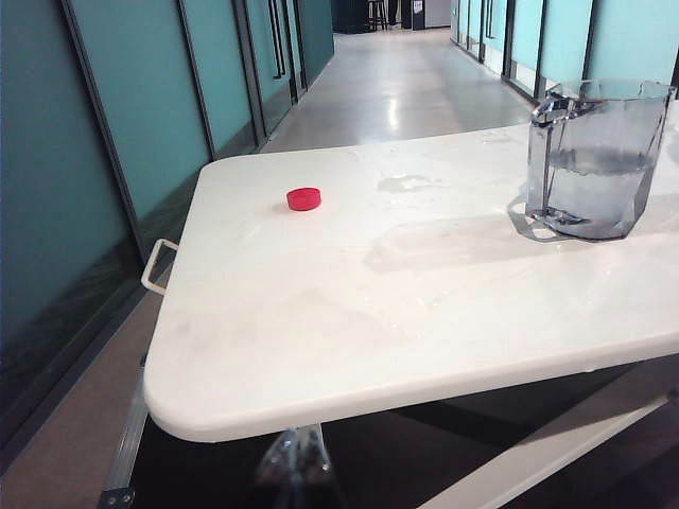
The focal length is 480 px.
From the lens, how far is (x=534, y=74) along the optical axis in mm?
3935

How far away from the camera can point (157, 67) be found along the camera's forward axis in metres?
1.978

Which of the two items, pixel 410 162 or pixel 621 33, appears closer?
pixel 410 162

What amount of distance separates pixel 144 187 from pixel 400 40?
6165mm

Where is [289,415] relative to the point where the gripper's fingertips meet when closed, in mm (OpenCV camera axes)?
(-20, 40, 141)

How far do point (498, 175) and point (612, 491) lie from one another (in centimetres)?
36.3

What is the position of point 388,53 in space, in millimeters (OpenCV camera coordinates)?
(529, -2658, 6345)

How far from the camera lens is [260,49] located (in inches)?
137.11

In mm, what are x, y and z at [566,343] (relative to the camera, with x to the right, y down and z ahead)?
(117, 47, 260)

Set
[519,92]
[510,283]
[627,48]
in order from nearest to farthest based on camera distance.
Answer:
1. [510,283]
2. [627,48]
3. [519,92]

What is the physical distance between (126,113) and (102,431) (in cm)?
109.8

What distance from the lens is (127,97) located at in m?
1.746

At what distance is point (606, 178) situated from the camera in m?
0.330

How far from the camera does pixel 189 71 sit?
7.545 ft

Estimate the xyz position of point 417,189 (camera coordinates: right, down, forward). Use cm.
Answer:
(6.8, -6.6, 47.4)

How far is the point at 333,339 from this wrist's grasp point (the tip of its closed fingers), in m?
0.182

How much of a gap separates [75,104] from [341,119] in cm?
270.4

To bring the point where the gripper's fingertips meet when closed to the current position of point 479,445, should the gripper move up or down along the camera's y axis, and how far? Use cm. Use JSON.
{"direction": "down", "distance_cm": 16.9}

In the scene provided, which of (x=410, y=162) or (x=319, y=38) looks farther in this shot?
(x=319, y=38)

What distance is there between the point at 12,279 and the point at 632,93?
1.346 metres

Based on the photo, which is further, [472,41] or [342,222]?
[472,41]

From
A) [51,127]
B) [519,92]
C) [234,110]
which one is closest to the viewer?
[51,127]

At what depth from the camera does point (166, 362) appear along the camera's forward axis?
0.893ft

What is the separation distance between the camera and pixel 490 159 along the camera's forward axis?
1.764 feet

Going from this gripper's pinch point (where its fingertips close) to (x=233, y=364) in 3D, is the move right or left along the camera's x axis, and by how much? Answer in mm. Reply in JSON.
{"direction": "left", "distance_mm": 54}

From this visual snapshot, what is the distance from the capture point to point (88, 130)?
1.520 m

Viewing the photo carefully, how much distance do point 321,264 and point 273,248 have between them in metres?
0.051
